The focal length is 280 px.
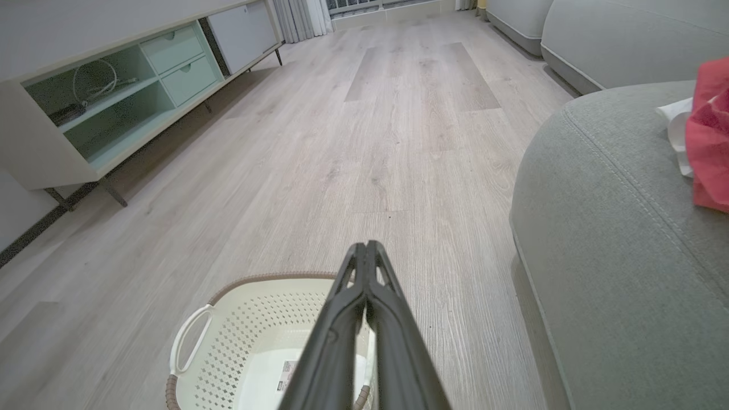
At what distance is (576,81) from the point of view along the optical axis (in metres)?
1.090

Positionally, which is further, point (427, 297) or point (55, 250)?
point (55, 250)

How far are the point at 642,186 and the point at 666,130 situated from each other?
8.7cm

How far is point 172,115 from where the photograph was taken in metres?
1.363

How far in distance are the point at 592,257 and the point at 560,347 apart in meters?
0.141

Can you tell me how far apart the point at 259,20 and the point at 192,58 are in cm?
89.4

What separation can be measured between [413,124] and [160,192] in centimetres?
112.0

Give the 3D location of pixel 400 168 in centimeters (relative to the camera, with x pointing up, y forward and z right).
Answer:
(12.9, 99.2, 12.8)

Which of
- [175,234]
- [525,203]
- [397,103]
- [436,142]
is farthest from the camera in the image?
[397,103]

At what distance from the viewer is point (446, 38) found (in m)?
2.306

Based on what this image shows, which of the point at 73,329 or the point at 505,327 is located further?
the point at 73,329

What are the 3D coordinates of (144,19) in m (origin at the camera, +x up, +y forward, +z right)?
(1.049, 1.545, -1.235)

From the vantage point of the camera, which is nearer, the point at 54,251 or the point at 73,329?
the point at 73,329

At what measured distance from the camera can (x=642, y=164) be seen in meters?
0.271

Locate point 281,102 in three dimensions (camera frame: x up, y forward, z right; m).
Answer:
(0.659, 1.811, -0.527)

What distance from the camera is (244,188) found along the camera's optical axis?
1090 millimetres

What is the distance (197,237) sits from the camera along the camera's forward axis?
0.912 m

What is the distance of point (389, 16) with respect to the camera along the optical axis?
134.75 inches

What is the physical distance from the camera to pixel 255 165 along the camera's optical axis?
1210mm

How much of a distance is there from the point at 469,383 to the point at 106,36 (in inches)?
78.69

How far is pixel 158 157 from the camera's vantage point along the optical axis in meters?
1.514

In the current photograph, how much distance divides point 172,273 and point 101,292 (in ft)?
0.740

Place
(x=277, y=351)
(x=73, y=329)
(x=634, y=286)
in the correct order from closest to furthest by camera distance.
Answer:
(x=634, y=286) < (x=277, y=351) < (x=73, y=329)
